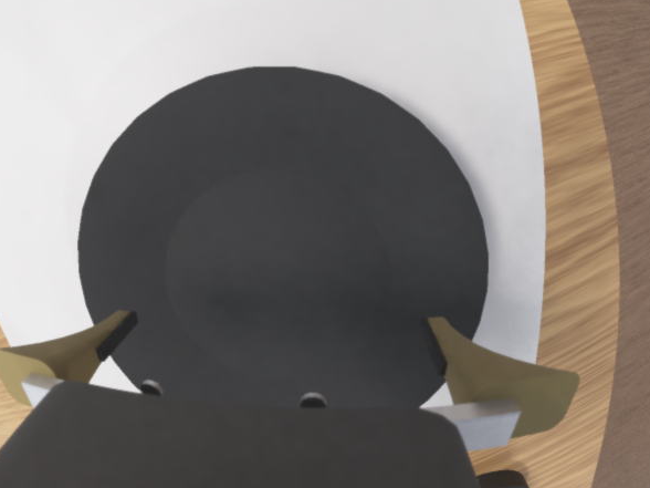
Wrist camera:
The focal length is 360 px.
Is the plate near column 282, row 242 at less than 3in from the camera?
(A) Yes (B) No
B
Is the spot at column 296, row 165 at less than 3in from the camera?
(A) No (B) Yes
A
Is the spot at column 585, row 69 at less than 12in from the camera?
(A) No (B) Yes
B
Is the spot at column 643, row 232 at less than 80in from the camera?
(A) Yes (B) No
A
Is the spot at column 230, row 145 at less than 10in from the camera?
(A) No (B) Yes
B
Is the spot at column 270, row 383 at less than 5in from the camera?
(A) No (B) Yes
A
